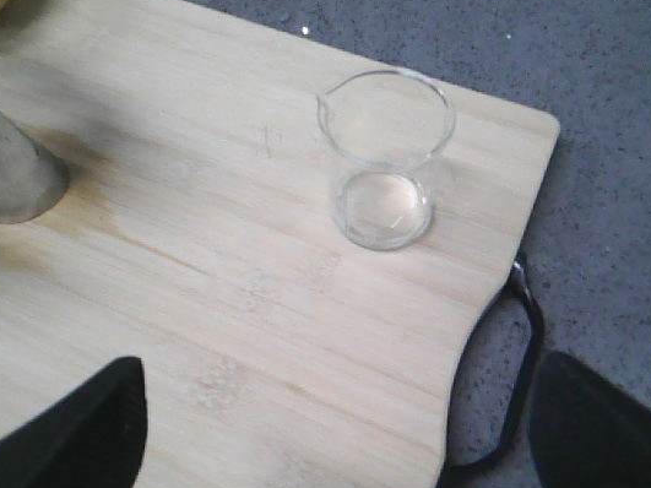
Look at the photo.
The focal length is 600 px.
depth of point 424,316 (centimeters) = 23.2
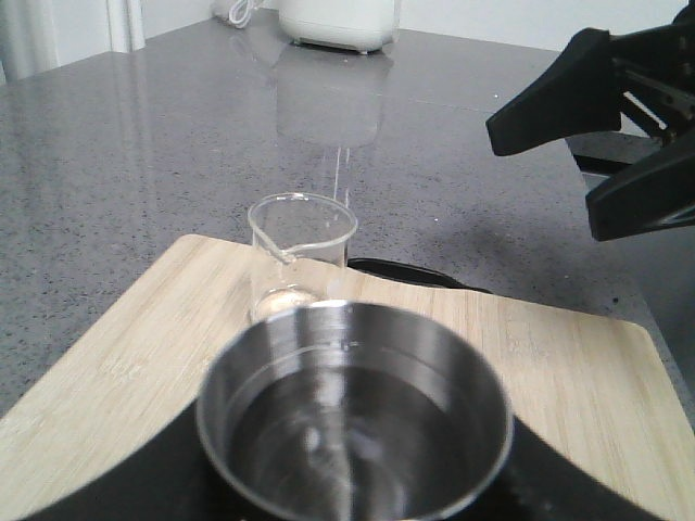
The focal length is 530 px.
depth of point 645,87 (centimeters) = 26.2
